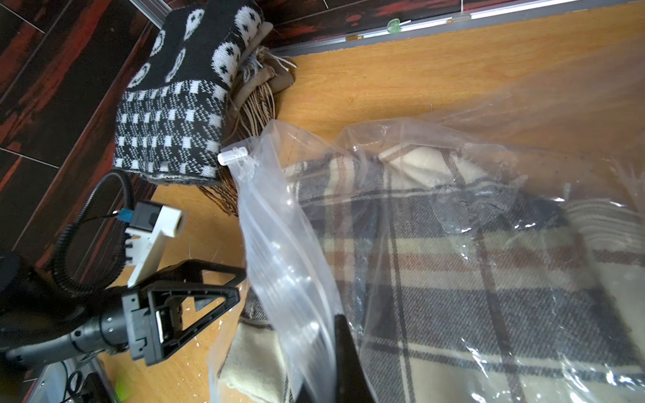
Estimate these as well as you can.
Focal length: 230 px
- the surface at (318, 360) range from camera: 7.0 cm
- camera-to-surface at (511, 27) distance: 29.7 cm
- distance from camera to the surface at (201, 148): 33.0 cm
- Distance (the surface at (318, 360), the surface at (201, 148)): 33.6 cm
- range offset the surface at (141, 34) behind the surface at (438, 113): 26.0 cm
